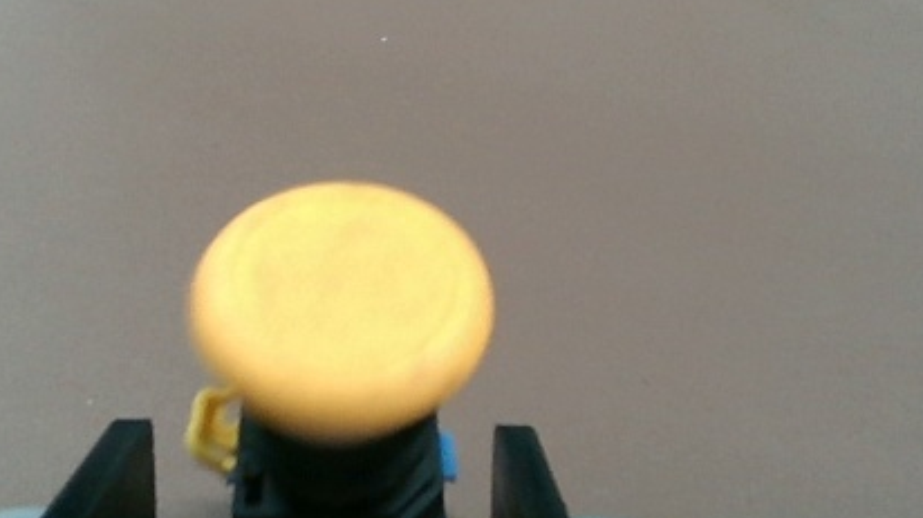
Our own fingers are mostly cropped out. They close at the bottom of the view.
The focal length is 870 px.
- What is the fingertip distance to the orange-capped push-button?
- 7.1 centimeters.
